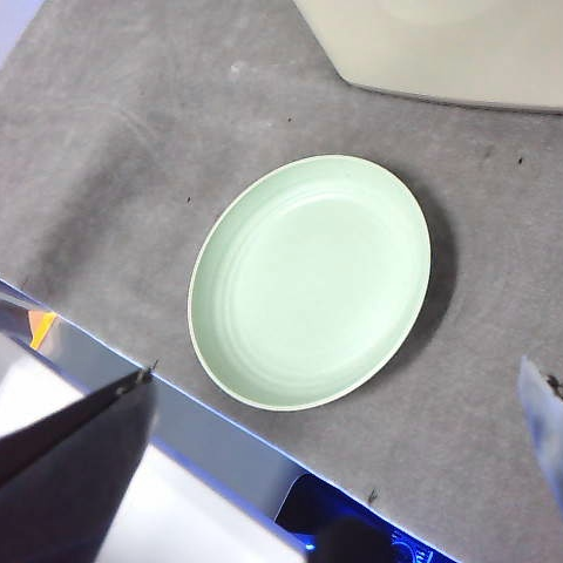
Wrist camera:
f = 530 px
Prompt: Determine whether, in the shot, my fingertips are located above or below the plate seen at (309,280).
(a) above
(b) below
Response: (b)

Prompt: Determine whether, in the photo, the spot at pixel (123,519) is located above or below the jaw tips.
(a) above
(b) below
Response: (b)

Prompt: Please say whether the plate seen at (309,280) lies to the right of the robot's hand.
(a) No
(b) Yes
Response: (a)

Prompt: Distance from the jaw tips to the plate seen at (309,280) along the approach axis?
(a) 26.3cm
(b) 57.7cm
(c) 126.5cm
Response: (a)

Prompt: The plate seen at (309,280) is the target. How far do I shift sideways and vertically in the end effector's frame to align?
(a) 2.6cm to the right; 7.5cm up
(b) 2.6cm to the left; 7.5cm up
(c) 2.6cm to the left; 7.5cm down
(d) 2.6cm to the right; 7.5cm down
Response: (c)

